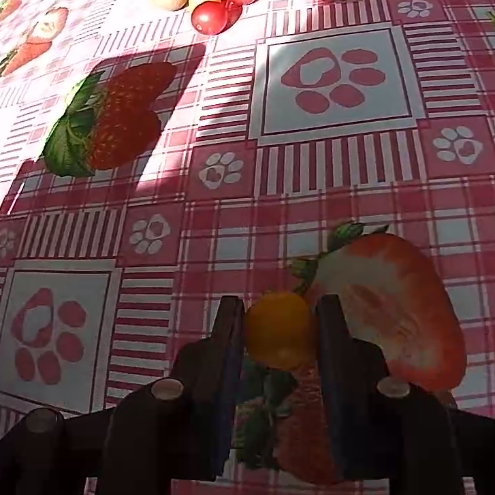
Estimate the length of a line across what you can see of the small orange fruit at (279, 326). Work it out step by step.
Real size: about 2.4 cm
Edge pixels: (279, 291), (279, 370)
Size in the image = 370 - 291 = 79 px
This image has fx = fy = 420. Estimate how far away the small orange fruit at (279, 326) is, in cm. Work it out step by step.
Distance = focal length * real size / size in the image = 420 * 2.4 / 79 = 12.8 cm
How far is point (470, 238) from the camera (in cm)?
13.4
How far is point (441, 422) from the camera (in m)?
0.06
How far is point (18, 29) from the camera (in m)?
0.33
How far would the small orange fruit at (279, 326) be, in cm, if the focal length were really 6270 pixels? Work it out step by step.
Distance = focal length * real size / size in the image = 6270 * 2.4 / 79 = 190.5 cm
